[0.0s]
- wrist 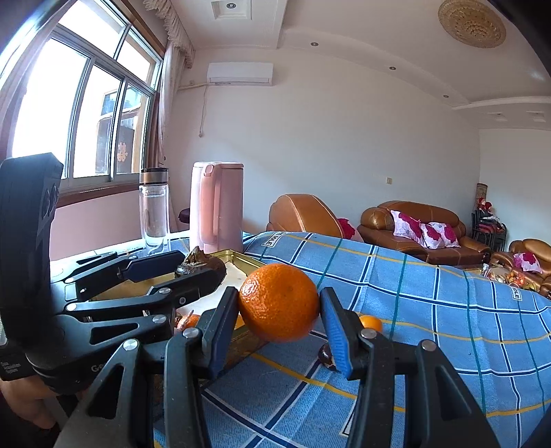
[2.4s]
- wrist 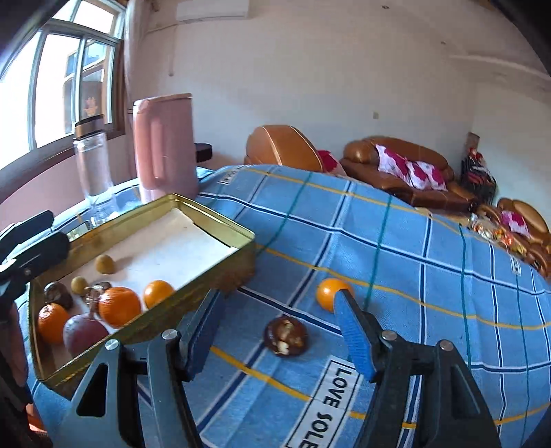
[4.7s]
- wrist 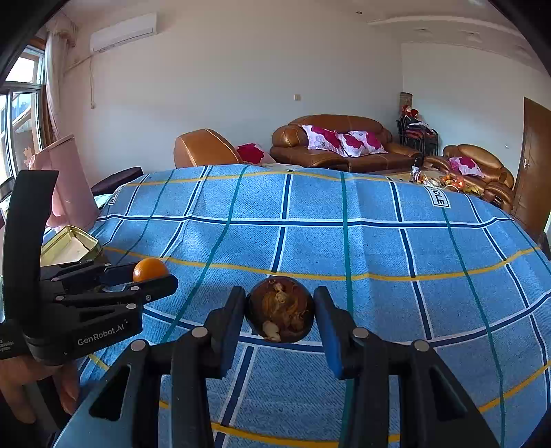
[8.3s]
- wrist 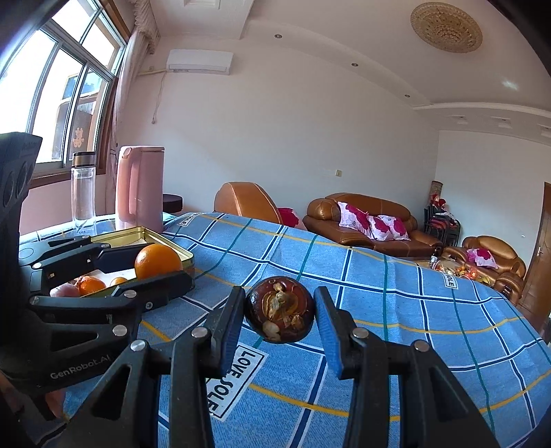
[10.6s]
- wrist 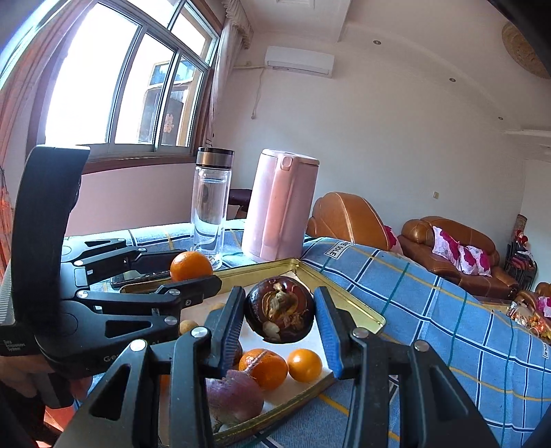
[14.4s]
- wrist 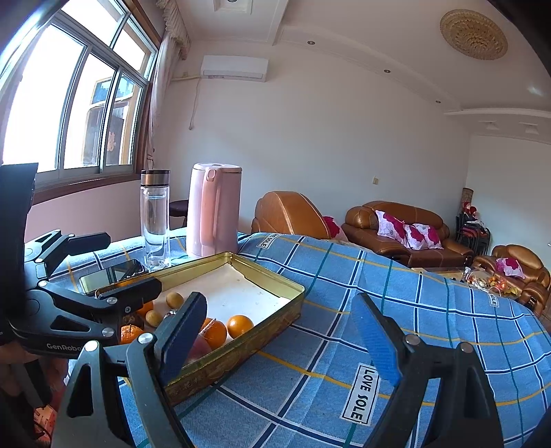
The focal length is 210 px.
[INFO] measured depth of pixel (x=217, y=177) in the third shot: 0.3 meters
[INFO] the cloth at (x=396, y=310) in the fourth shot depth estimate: 0.3 meters
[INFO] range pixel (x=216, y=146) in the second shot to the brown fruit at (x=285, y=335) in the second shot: 2.4 meters
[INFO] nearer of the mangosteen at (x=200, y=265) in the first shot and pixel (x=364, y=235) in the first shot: the mangosteen at (x=200, y=265) in the first shot
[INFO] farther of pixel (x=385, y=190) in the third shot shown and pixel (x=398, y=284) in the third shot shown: pixel (x=385, y=190) in the third shot shown
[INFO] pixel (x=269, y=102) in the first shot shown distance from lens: 2.2 meters
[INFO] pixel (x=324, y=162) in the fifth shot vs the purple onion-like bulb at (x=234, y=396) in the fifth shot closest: the purple onion-like bulb at (x=234, y=396) in the fifth shot
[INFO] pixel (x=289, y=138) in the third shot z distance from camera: 2.2 meters
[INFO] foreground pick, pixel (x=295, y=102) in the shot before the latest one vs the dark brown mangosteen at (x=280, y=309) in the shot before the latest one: the dark brown mangosteen at (x=280, y=309) in the shot before the latest one
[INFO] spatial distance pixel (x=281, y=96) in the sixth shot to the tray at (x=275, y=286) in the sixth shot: 2.6 meters
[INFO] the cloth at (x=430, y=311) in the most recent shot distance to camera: 0.3 meters
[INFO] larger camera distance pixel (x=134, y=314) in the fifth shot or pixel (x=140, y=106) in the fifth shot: pixel (x=140, y=106) in the fifth shot
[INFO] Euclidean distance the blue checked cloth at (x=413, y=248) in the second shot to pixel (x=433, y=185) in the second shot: 2.6 meters
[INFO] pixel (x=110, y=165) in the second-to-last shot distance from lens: 0.9 meters
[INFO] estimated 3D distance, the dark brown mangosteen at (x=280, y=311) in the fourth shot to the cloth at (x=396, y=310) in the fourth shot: 0.3 meters
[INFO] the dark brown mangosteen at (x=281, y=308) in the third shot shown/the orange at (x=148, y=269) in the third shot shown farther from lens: the orange
